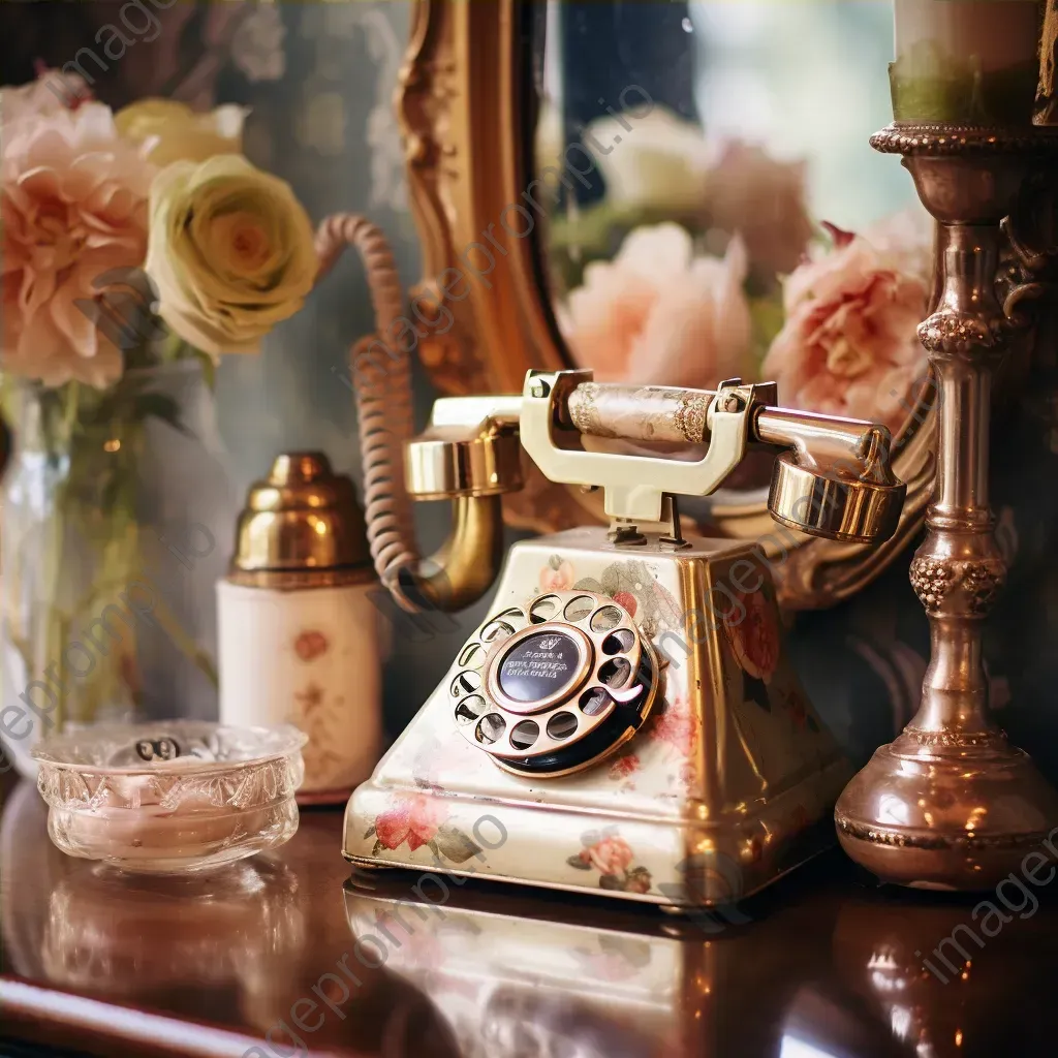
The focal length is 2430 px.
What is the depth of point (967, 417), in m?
0.987
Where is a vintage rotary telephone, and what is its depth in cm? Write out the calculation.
Pixel: (612, 646)
Opposite edges: (565, 887), (662, 387)
Apparent size = sqrt((662 - 565)**2 + (887 - 387)**2) = 509 px
Real size ~ 21.2 cm
Distance from the camera = focal length * real size / apparent size = 2430 * 21.2 / 509 = 101.2 cm
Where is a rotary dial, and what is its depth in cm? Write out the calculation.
Pixel: (555, 682)
Opposite edges: (455, 720), (650, 649)
Apparent size = sqrt((650 - 455)**2 + (720 - 649)**2) = 208 px
Real size ~ 8.7 cm
Distance from the camera = focal length * real size / apparent size = 2430 * 8.7 / 208 = 101.6 cm
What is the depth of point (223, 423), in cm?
132.8
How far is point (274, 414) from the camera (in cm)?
130.6
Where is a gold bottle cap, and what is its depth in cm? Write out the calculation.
Pixel: (301, 528)
Opposite edges: (269, 587), (333, 470)
Apparent size = sqrt((333 - 269)**2 + (587 - 470)**2) = 133 px
Real size ~ 6.4 cm
Distance from the camera = focal length * real size / apparent size = 2430 * 6.4 / 133 = 116.9 cm
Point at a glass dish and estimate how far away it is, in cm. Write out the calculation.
Pixel: (172, 792)
Opposite edges: (42, 795), (297, 788)
Apparent size = sqrt((297 - 42)**2 + (795 - 788)**2) = 255 px
Real size ~ 11.0 cm
Distance from the camera = focal length * real size / apparent size = 2430 * 11.0 / 255 = 104.8 cm
